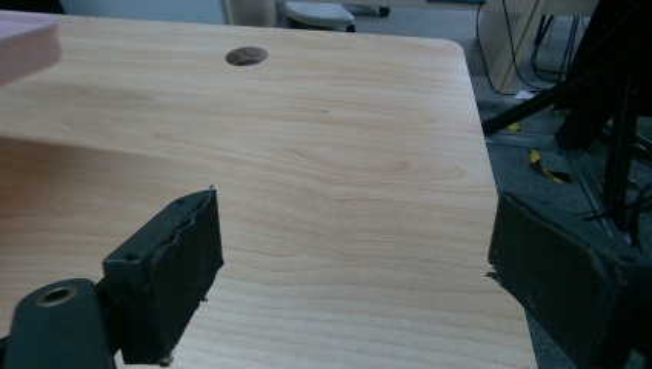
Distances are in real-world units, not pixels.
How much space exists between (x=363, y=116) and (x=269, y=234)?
0.492ft

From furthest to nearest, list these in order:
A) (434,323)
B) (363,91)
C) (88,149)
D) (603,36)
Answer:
(603,36) > (363,91) > (88,149) > (434,323)

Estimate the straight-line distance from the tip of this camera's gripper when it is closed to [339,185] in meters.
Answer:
0.135

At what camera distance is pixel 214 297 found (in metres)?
0.186

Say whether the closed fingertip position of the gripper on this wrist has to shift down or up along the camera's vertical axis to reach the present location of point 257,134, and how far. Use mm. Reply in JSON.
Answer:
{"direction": "up", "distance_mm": 50}

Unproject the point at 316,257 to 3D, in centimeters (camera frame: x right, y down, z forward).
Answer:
(-0.6, 4.5, 20.4)

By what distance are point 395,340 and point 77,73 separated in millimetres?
432

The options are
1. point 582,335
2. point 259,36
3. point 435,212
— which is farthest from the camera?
point 259,36

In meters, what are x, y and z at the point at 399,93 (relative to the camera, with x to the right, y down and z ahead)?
(0.074, -0.091, 0.334)

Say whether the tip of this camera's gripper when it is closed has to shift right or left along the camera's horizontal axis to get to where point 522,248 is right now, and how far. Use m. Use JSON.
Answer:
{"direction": "right", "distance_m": 0.039}

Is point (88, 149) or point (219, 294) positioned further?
point (88, 149)

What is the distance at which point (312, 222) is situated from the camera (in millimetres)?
223

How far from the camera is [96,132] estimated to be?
297 mm

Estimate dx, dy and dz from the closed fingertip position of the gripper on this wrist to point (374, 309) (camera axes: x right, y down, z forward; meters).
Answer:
(0.018, 0.061, 0.068)

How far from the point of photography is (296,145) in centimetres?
28.0

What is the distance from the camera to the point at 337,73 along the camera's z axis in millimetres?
367

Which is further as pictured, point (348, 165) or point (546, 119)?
point (546, 119)

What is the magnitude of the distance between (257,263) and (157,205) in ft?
0.298

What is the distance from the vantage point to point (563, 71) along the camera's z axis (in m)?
1.486

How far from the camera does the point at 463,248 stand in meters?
0.206

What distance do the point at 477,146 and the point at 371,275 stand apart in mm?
153

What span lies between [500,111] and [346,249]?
134.0 cm

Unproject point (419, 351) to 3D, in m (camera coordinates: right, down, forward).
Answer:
(0.046, 0.083, 0.165)

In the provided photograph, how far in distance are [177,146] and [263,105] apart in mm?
90

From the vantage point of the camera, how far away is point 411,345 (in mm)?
167

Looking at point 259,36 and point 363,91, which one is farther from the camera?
point 259,36

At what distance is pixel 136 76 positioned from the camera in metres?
0.370
